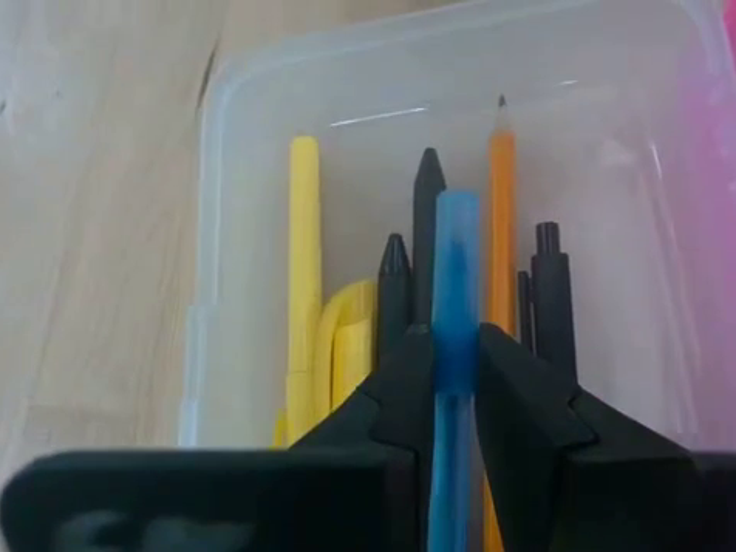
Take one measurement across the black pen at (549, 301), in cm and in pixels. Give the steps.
Actual size ≈ 1.1 cm
Edge pixels: (532, 303), (571, 300)
Apparent size = sqrt((571 - 532)^2 + (303 - 300)^2) = 39 px
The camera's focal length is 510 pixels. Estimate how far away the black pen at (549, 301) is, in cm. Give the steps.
Depth = focal length * actual size / apparent size = 510 * 1.1 / 39 = 14.4 cm
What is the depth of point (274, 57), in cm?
18.4
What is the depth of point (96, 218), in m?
0.177
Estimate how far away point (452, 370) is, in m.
0.099
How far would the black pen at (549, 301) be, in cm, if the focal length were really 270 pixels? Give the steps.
Depth = focal length * actual size / apparent size = 270 * 1.1 / 39 = 7.6 cm
